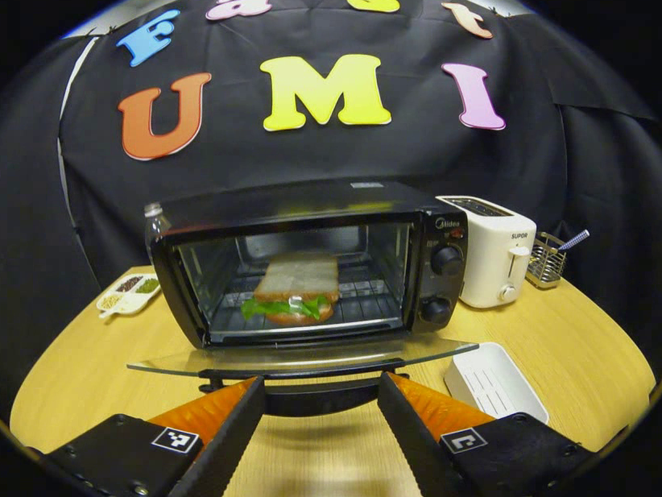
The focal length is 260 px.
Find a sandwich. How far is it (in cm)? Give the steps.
Pixel: (295, 298)
Edges: (255, 289), (338, 289)
Span in pixels = 338 - 255 = 83 px
Real span ≈ 10.0 cm
Depth = focal length · real span / span in pixels = 260 · 10.0 / 83 = 31.3 cm
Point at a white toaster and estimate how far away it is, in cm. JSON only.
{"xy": [502, 231], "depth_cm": 27.6}
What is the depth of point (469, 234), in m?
0.311
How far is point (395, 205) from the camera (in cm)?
23.4
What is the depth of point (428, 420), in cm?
8.7
